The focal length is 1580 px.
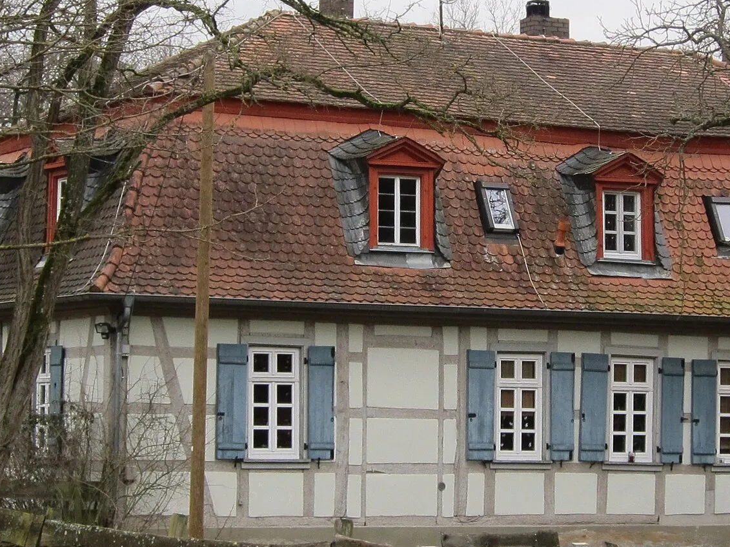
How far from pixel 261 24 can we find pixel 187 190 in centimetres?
373

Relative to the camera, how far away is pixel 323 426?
63.0 feet

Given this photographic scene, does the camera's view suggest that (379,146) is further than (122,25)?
Yes

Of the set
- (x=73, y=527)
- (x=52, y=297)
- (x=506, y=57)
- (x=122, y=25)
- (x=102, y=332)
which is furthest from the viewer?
(x=506, y=57)

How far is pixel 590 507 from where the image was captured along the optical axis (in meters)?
20.2

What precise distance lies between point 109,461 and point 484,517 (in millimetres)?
4759

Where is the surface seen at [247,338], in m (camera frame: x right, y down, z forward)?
(-1.40, 0.78, 18.99)

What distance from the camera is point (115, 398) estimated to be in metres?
18.6

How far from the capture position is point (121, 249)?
18.3m

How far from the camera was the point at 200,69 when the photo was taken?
1365cm

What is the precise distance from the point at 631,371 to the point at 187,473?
6003mm

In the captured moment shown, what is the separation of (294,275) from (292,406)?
64.6 inches

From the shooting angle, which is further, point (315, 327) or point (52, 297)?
point (315, 327)

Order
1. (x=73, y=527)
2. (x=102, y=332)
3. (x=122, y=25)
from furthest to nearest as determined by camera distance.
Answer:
(x=102, y=332) > (x=122, y=25) > (x=73, y=527)

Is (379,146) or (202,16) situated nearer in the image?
(202,16)

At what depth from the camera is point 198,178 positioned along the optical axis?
63.1ft

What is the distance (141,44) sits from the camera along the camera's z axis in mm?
11644

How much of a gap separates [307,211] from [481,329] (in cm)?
265

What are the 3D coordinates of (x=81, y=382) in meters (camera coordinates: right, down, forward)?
(-3.44, 1.33, 19.45)

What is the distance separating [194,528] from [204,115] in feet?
13.6

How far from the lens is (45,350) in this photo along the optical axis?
744 inches

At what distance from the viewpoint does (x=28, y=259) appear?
54.0 ft

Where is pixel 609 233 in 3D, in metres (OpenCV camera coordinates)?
(3.22, -0.52, 20.66)
